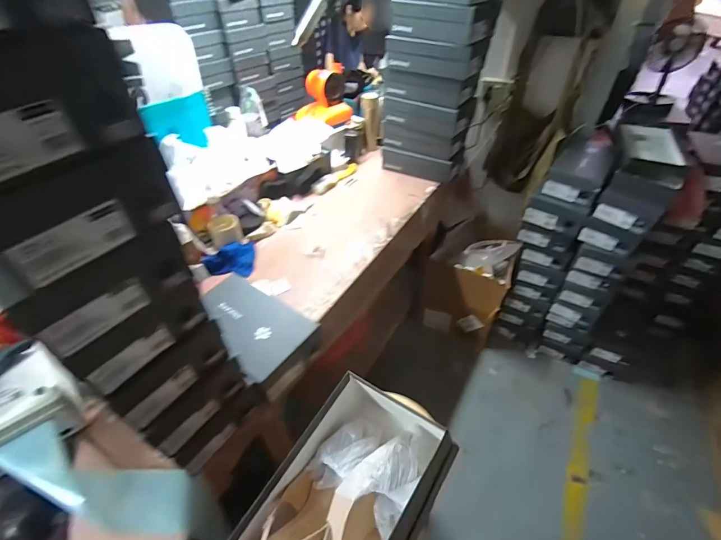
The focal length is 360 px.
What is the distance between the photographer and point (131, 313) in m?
0.44

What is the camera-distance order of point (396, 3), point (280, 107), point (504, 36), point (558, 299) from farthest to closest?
point (280, 107), point (558, 299), point (504, 36), point (396, 3)

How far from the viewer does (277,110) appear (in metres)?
1.67

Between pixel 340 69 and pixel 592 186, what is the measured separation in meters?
1.07

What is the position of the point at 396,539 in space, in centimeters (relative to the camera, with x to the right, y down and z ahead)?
(3.8, 28.4, 37.5)

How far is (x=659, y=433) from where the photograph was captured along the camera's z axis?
1339mm

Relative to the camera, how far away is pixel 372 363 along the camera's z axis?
1510 millimetres

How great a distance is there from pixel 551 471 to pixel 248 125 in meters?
1.78

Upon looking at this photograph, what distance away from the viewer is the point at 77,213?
1.138ft

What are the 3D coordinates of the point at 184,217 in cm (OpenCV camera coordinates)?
(-52.2, -15.7, 105.4)

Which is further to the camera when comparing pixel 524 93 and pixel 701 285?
pixel 701 285

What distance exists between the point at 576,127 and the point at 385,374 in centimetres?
127.0

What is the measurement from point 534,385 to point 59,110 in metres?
1.67

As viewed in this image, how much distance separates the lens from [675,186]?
1.00 m

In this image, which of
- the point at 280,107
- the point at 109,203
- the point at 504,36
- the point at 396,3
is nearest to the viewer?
the point at 109,203

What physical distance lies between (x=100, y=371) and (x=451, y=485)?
125.4 centimetres

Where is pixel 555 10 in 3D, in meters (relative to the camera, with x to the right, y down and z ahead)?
(0.611, -0.816, 1.117)

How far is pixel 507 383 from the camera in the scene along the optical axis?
149.5 cm

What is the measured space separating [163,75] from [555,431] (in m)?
1.89

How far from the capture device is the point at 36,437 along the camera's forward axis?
2.128 ft

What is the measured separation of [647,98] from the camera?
1.28m

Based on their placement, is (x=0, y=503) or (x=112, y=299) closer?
(x=112, y=299)

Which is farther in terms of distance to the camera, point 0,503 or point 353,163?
point 353,163
